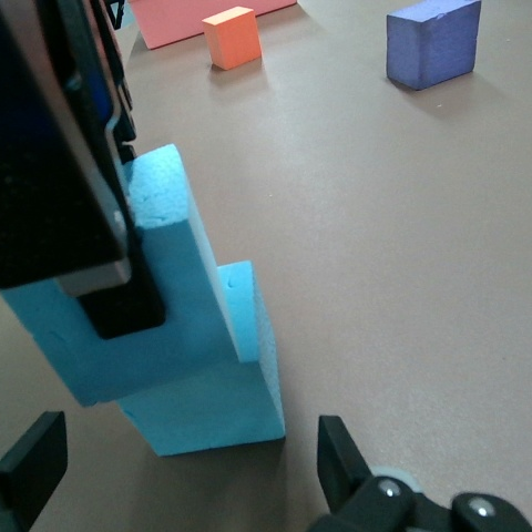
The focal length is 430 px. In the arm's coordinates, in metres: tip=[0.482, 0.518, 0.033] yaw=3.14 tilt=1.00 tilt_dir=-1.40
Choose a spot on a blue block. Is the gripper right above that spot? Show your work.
Blue block: pixel (432, 36)
Where the gripper would land: (196, 423)
Error right in the picture: about 0.213 m
Error up in the picture: about 0.337 m
Picture right, in the arm's axes = (cos(yaw), sin(yaw)) = (cos(3.14), sin(3.14)) = (-1.000, 0.002)
Picture up, in the arm's axes = (-sin(yaw), cos(yaw)) = (-0.002, -1.000)
Move = error right * picture right + error up * picture up = 0.213 * (-1.000, 0.002) + 0.337 * (-0.002, -1.000) = (-0.214, -0.337) m
Target = tip + move = (0.482, 0.518) + (-0.214, -0.337) = (0.268, 0.181) m
Distance to move = sqrt((-0.214)^2 + (-0.337)^2) = 0.399 m
Lined up (within 0.02 m)? 0.399 >= 0.02, so no
